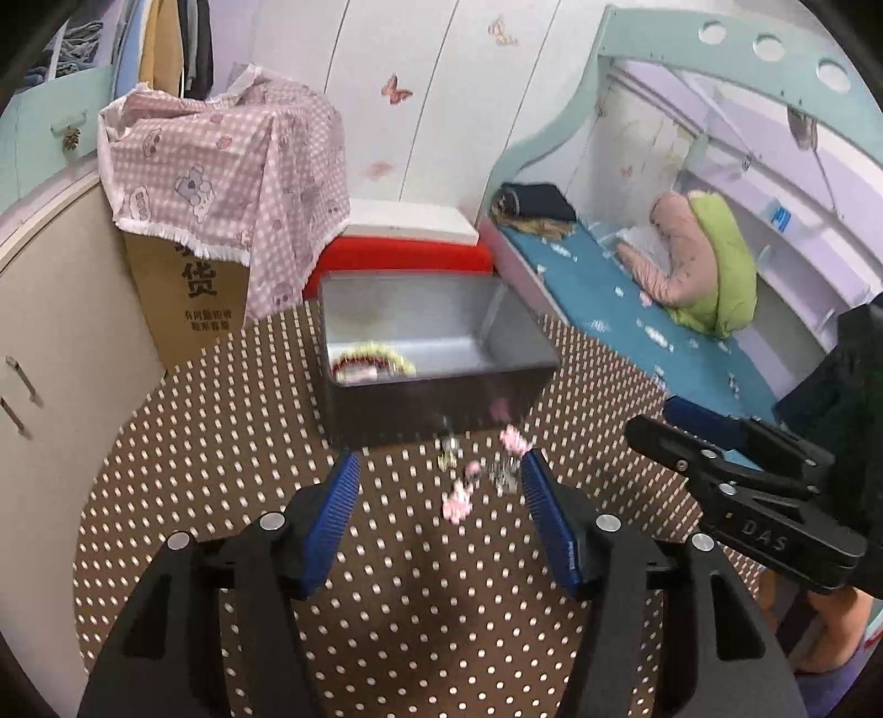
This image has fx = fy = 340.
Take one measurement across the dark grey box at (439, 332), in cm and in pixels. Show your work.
Physical span ≈ 11.5 cm
Endpoints: (438, 273), (442, 434)
Span in pixels = √((442 - 438)² + (434 - 273)²) = 161 px
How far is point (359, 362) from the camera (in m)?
0.247
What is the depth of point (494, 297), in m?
0.273
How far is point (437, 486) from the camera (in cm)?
20.4
